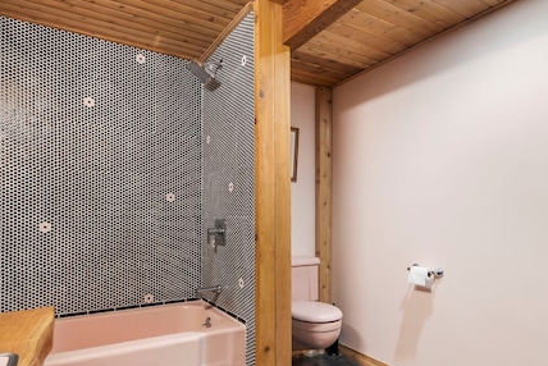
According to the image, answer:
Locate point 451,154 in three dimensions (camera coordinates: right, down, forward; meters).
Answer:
(1.11, -0.17, 2.20)

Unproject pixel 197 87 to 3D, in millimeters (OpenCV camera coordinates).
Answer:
(-574, -702, 2656)

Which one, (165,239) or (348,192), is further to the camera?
(348,192)

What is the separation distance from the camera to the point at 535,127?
1.82 m

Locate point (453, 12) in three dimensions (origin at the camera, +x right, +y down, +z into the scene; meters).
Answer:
(1.04, -0.98, 2.12)

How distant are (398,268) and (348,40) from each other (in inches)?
64.1

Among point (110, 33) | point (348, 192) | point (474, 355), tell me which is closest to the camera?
point (474, 355)

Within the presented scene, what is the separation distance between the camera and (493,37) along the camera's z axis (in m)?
2.04

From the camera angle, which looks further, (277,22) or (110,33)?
(110,33)

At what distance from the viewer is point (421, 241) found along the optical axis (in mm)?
2314

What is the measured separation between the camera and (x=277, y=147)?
1868 millimetres

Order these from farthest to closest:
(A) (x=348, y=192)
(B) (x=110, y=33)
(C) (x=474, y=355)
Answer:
(A) (x=348, y=192) > (B) (x=110, y=33) > (C) (x=474, y=355)

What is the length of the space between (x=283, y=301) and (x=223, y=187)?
847 mm

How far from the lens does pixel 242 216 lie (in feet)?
6.56

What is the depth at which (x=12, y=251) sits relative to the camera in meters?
1.98

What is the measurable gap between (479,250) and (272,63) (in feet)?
5.20

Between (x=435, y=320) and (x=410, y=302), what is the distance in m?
0.21

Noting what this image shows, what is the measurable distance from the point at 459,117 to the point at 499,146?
0.32 meters

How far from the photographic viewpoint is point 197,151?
2608 mm

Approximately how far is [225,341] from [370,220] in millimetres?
1465

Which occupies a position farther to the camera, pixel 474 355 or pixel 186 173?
pixel 186 173

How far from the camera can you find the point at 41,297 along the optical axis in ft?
6.68

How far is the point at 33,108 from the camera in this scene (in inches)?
83.3
